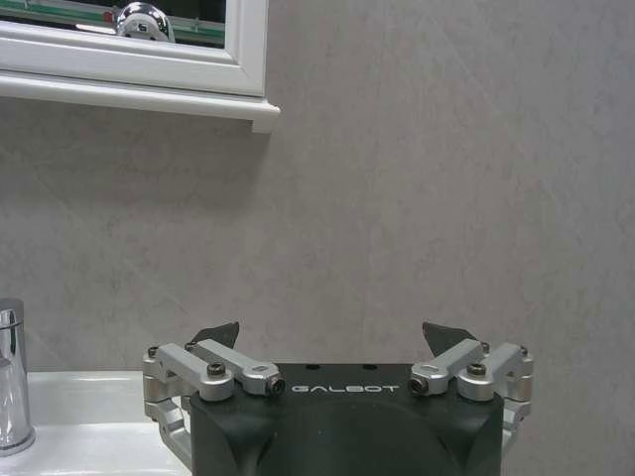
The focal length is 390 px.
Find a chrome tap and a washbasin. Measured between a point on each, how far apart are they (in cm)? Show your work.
Chrome tap: pixel (16, 430), depth ≈ 47.9 cm
Washbasin: pixel (93, 430), depth ≈ 52.4 cm
Difference across the image ≈ 7.4 cm
Depth difference = 52.4 - 47.9 = 4.5 cm
Distance = √(difference across the image² + depth difference²) = √(7.4² + 4.5²) = 8.7 cm
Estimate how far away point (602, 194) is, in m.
0.655
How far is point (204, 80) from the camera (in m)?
0.444
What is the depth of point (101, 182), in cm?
53.4
